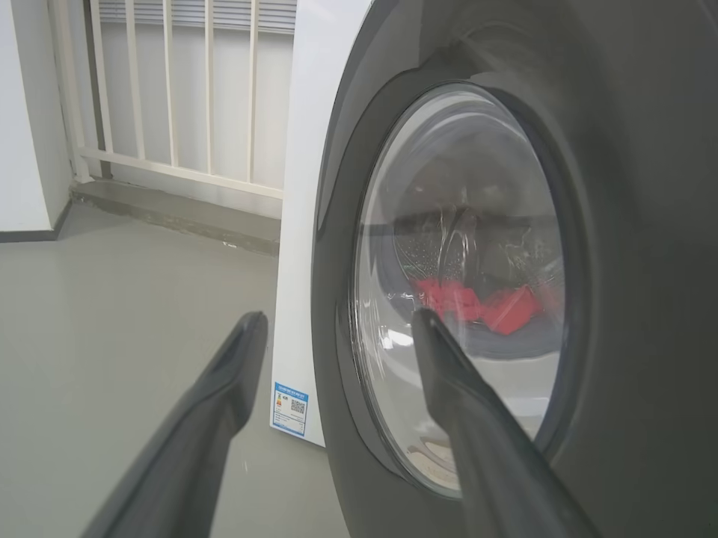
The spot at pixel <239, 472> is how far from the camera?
62.9 cm.
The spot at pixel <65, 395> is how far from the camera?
70.9 cm.
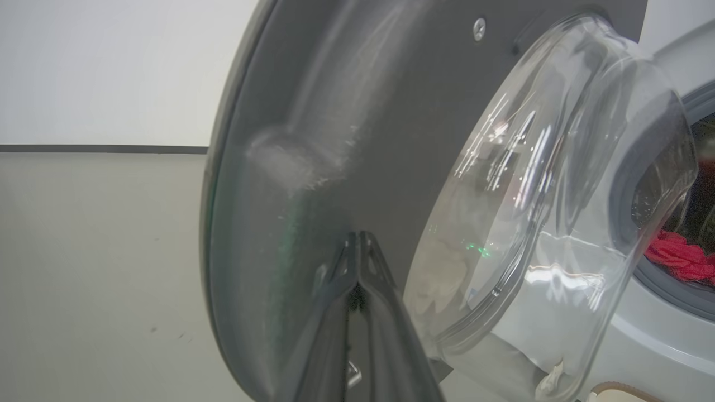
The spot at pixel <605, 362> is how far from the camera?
46.6 cm.
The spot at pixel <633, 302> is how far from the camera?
41.9 cm.
